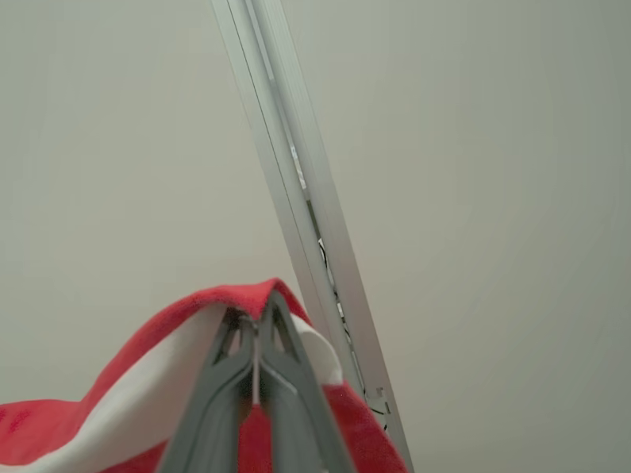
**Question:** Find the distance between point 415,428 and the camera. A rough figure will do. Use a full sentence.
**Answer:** The camera sees point 415,428 at a depth of 18 in.

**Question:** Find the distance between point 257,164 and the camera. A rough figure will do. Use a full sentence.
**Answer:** The camera sees point 257,164 at a depth of 18 in.

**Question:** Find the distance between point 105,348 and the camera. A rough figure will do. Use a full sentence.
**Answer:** The camera sees point 105,348 at a depth of 20 in.

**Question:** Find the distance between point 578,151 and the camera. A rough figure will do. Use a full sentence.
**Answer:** The camera sees point 578,151 at a depth of 16 in.

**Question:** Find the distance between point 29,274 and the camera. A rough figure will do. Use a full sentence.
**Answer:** The camera sees point 29,274 at a depth of 20 in.

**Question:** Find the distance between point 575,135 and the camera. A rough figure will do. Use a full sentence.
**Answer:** The camera sees point 575,135 at a depth of 16 in.

